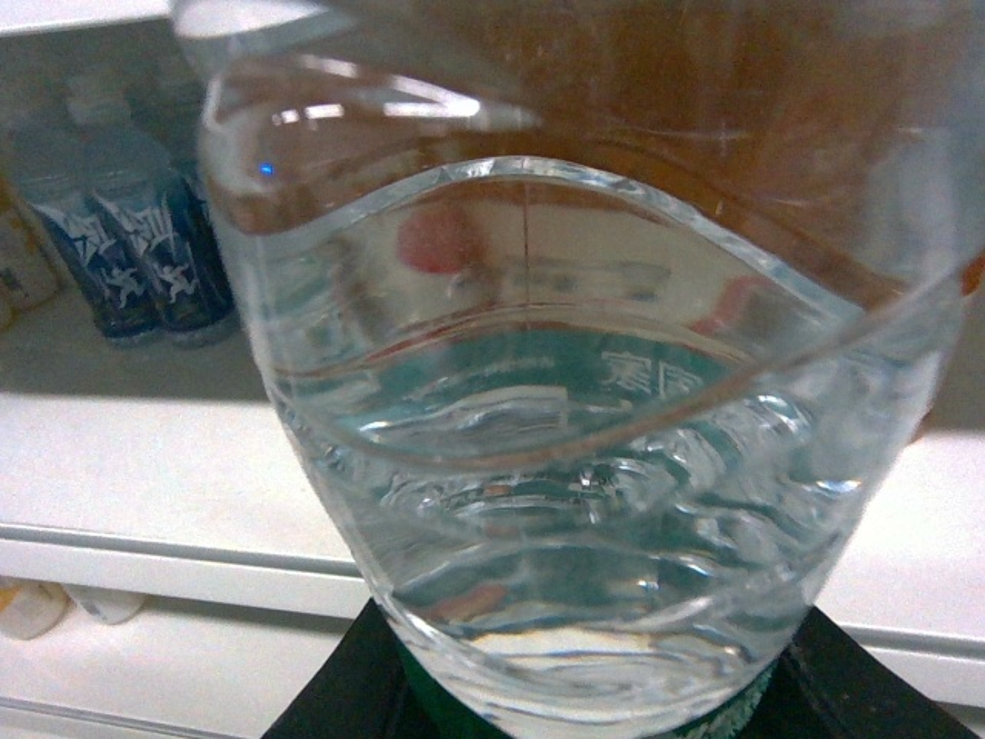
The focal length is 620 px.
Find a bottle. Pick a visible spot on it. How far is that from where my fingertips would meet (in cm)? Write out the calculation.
Where the fingertips would meet: pixel (558, 521), depth ≈ 10.1 cm
Bottle: pixel (145, 200), depth ≈ 48.4 cm
Forward = object depth − fingertip depth = 48.4 − 10.1 = 38.3 cm
Right of the fingertips ≈ -29.3 cm
Down from the fingertips ≈ -16.8 cm
Total distance = √(forward² + right² + down²) = √(38.3² + (-29.3)² + (-16.8)²) = 51.1 cm
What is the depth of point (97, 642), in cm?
67.6
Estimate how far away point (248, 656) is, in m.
0.643
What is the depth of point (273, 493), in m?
0.406
